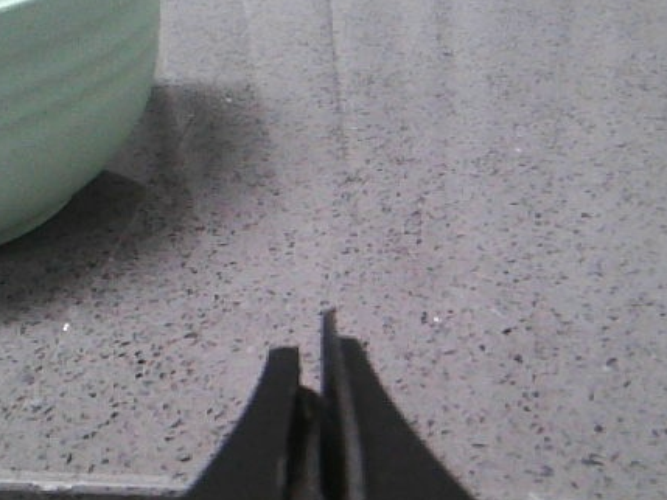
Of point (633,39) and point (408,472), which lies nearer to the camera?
point (408,472)
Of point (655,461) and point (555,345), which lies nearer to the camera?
point (655,461)
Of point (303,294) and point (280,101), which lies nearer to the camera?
point (303,294)
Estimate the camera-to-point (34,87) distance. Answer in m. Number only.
0.218
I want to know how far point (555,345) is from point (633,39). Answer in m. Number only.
0.236
